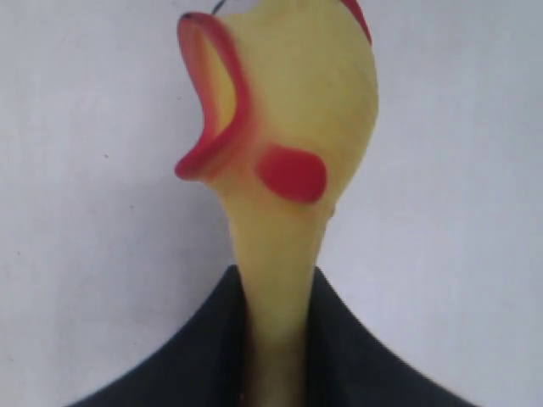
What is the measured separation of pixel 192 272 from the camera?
0.640ft

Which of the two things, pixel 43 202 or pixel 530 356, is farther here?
pixel 530 356

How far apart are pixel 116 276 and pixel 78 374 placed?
0.055 meters

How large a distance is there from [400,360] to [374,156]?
12.4cm

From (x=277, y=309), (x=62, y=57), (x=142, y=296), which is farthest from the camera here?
(x=142, y=296)

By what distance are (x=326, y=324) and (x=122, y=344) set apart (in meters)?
0.151

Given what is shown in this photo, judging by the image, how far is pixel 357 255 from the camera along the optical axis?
0.647 feet

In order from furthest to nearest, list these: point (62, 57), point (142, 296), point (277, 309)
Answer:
point (142, 296), point (62, 57), point (277, 309)

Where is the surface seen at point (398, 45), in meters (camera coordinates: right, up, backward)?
(0.054, 0.059, -0.177)

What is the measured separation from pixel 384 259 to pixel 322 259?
1.15 inches

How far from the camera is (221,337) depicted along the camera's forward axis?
79 mm

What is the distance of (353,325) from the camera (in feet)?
0.280

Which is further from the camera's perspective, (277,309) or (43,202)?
(43,202)

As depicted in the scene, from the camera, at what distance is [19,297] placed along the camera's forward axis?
0.197 m

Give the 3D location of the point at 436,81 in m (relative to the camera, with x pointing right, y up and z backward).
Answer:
(0.071, 0.044, -0.181)

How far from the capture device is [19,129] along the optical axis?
7.10 inches

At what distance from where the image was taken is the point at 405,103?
0.599ft

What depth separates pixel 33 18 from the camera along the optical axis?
0.171 metres

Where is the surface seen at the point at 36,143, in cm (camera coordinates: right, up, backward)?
(-10.1, 1.8, -18.2)

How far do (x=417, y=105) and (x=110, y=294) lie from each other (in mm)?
164

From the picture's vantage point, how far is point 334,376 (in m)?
0.067

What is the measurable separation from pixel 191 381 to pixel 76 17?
159mm
